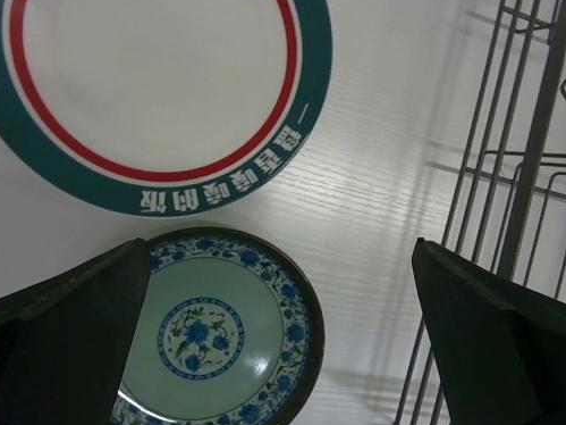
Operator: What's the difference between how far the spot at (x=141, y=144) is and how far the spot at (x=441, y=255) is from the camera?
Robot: 144 millimeters
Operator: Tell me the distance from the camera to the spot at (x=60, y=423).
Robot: 96 millimeters
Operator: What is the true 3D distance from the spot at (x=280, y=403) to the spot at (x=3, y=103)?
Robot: 243 millimeters
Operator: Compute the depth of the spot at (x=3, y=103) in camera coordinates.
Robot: 241 millimeters
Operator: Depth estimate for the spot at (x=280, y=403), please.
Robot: 296 millimeters
